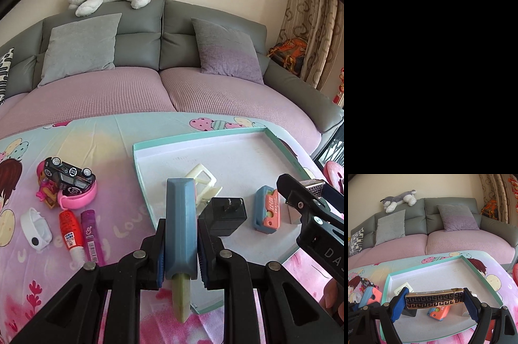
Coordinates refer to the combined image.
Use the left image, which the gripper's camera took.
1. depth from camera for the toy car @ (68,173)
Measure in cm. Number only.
16.5
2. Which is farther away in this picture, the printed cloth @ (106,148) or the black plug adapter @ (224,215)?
printed cloth
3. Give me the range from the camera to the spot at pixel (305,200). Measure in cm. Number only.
8.7
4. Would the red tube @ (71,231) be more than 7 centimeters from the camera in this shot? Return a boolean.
true
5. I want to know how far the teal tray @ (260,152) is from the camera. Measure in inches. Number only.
11.6
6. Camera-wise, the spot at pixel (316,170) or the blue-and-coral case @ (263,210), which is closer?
blue-and-coral case @ (263,210)
